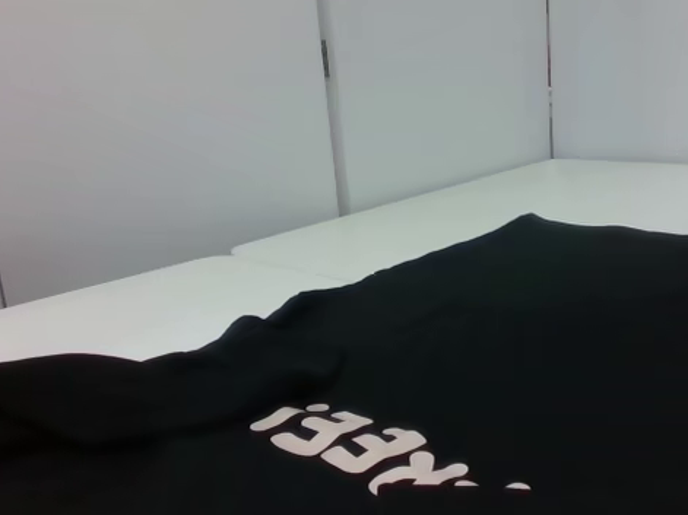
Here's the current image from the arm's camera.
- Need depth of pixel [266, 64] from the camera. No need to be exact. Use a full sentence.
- Seen from the camera, pixel [266, 64] lies at a depth of 104 cm.
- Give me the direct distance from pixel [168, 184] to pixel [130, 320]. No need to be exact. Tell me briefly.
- The Euclidean distance from pixel [168, 184] to pixel [130, 320] measures 27 cm.
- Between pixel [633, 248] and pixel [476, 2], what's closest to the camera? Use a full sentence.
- Out of pixel [633, 248] and pixel [476, 2], closest to the camera is pixel [633, 248].
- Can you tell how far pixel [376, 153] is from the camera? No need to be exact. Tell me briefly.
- Pixel [376, 153] has a depth from the camera of 115 cm.
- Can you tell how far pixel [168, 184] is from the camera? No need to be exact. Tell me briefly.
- By my estimate, pixel [168, 184] is 101 cm from the camera.
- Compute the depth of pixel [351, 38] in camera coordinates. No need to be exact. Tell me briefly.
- Looking through the camera, pixel [351, 38] is about 109 cm away.
